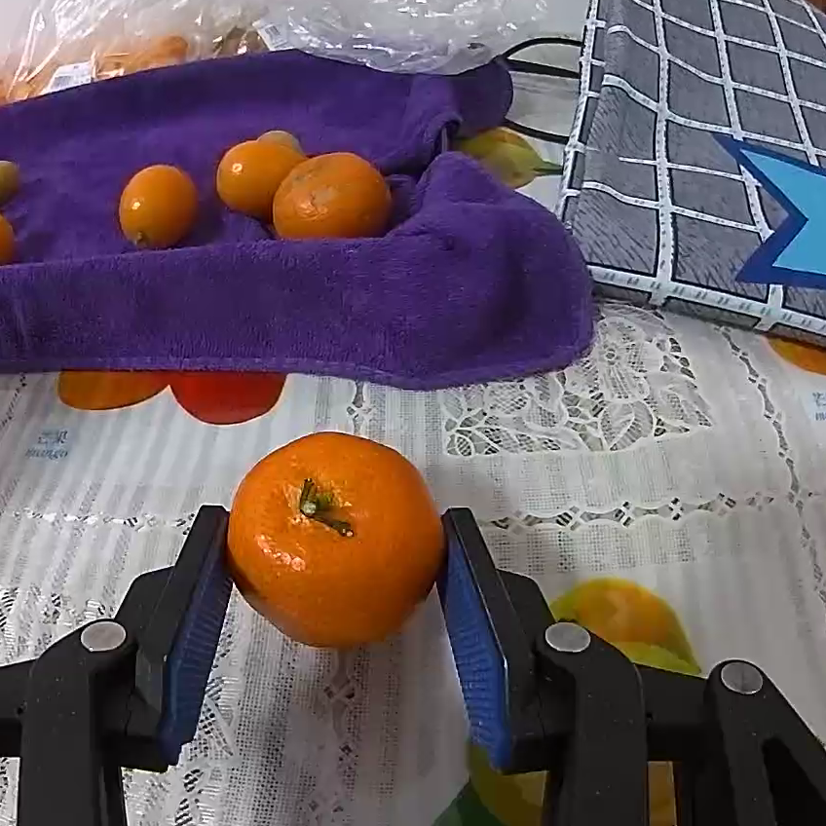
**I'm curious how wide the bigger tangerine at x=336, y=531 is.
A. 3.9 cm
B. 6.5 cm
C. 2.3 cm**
A

